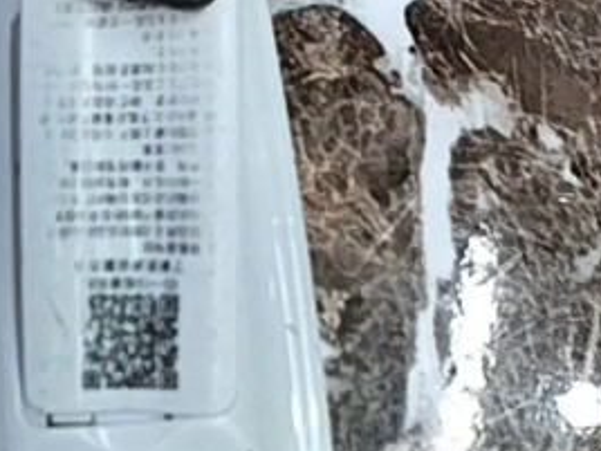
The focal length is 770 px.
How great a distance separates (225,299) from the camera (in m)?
0.08

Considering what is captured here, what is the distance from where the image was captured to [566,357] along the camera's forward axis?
0.384ft

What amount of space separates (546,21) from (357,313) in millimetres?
72

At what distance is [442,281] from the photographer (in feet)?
0.39

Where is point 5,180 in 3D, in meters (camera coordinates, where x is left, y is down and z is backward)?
(0.036, -0.006, -0.091)

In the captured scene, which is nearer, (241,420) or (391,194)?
(241,420)

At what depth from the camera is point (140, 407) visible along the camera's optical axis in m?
0.08

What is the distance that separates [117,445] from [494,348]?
6.1 centimetres

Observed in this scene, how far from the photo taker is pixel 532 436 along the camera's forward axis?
111mm

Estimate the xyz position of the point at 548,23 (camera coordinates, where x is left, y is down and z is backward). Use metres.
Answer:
(-0.049, -0.039, -0.142)

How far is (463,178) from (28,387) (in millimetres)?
77

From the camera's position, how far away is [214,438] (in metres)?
0.08

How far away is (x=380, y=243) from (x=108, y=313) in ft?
0.17

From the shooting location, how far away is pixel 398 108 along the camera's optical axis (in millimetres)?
128

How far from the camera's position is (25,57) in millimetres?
77

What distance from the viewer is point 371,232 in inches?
4.66

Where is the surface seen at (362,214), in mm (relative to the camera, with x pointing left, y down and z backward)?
(-10, -2, -119)
